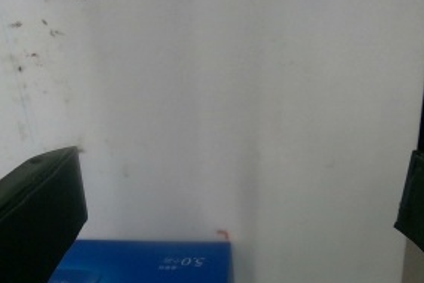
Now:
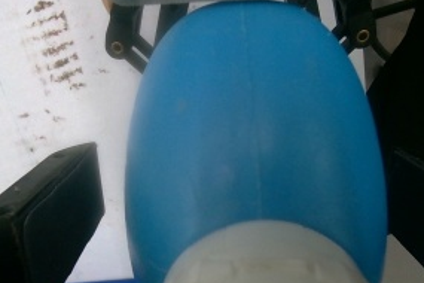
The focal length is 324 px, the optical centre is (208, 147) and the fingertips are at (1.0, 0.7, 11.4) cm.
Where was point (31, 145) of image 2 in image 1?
[21, 63]
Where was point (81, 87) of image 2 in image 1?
out of view
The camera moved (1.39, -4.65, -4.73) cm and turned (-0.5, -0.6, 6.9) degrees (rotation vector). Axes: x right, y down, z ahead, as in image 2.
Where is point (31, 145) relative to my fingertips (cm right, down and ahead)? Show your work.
Same point in image 1: (21, 63)
Lens distortion: small
With the camera's turn undone = (21, 63) rotated by (0.5, 0.6, -6.9) degrees = (16, 83)
Parallax in y = 83 - 145 = -62 px
Pixels from centre = 83 - 147 = -64 px
Depth = (focal length × move down - pixels from centre × move ahead) / parallax = (324 × (-4.65) - (-64) × (-4.73)) / (-62) = (-1506.6 - 302.72) / (-62) = -1809.32 / (-62) = 29.2 cm
Right of the camera = (x - centre x) × depth / focal length = (31 - 208) × 29.2 / 324 = -16.0 cm
Down from the camera = (y - centre y) × depth / focal length = (145 - 147) × 29.2 / 324 = -0.2 cm
Offset = (right, down, depth) - fingertips = (-16.0, -0.2, 29.2) - (1.0, 0.7, 11.4) = (-17.0, -0.9, 17.8) cm
If I closed now, would that point be between the fingertips? no
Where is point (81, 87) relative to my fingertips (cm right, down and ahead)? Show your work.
Same point in image 1: out of view, so can't triangulate
Estimated depth ≈ 27.2 cm
Right of the camera ≈ -10.8 cm
Down from the camera ≈ -5.1 cm
Offset = (right, down, depth) - fingertips = (-10.8, -5.1, 27.2) - (1.0, 0.7, 11.4) = (-11.8, -5.8, 15.8) cm
If I closed now, would that point be between the fingertips? no
